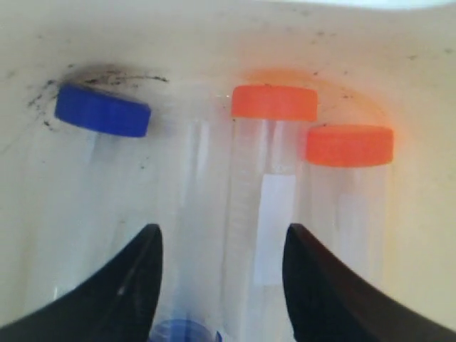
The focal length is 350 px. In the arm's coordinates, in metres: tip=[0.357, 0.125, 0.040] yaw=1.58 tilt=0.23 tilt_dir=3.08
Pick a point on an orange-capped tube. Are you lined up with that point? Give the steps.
Orange-capped tube: pixel (257, 249)
Spot straight below the gripper: (222, 214)
Error right in the image ≈ 0.017 m
Error up in the image ≈ -0.016 m
Image right, in the arm's axes = (cos(yaw), sin(yaw)) = (cos(1.58), sin(1.58)) = (-0.009, 1.000)
Image up, in the arm's axes = (-sin(yaw), cos(yaw)) = (-1.000, -0.009)
Move = error right * image right + error up * image up = 0.017 * (-0.009, 1.000) + (-0.016) * (-1.000, -0.009) = (0.016, 0.017) m
Target = tip + move = (0.357, 0.125) + (0.016, 0.017) = (0.373, 0.142) m
Length of the move = sqrt(0.016^2 + 0.017^2) = 0.023 m
Lined up (within 0.02 m)? 0.023 >= 0.02, so no
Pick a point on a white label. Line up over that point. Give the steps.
White label: pixel (271, 226)
Spot straight below the gripper: (222, 214)
Error right in the image ≈ 0.023 m
Error up in the image ≈ -0.005 m
Image right, in the arm's axes = (cos(yaw), sin(yaw)) = (cos(1.58), sin(1.58)) = (-0.009, 1.000)
Image up, in the arm's axes = (-sin(yaw), cos(yaw)) = (-1.000, -0.009)
Move = error right * image right + error up * image up = 0.023 * (-0.009, 1.000) + (-0.005) * (-1.000, -0.009) = (0.005, 0.023) m
Target = tip + move = (0.357, 0.125) + (0.005, 0.023) = (0.362, 0.148) m
Length of the move = sqrt(0.005^2 + 0.023^2) = 0.024 m
Lined up before moving (within 0.02 m)? 0.024 >= 0.02, so no
